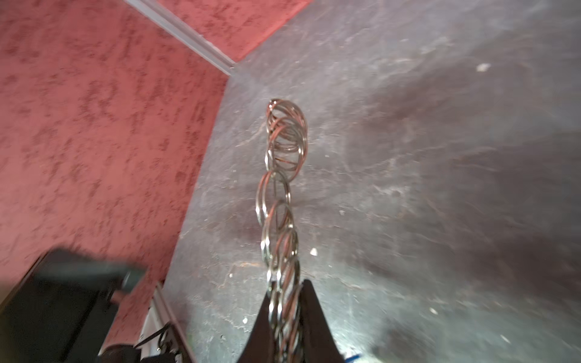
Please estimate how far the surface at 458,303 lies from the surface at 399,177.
Around 104 millimetres
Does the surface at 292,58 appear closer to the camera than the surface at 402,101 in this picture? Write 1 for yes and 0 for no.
0
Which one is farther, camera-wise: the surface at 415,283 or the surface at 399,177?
The surface at 399,177
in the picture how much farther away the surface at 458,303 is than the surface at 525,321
Around 23 millimetres
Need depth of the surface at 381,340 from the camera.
Around 178 millimetres
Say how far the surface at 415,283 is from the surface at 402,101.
Around 174 millimetres
